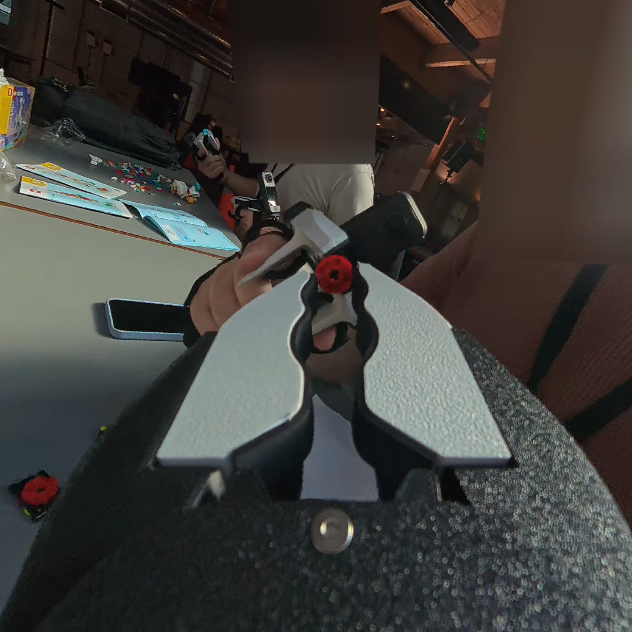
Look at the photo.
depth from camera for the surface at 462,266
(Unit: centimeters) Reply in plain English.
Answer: I'd estimate 39.6cm.
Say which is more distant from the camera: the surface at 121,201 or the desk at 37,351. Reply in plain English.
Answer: I'd go with the surface at 121,201.
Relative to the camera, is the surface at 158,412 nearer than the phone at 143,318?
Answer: Yep
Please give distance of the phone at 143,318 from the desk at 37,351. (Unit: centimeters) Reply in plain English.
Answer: Roughly 10.6cm in a straight line.
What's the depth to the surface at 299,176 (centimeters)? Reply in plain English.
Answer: Roughly 97.1cm from the viewpoint.
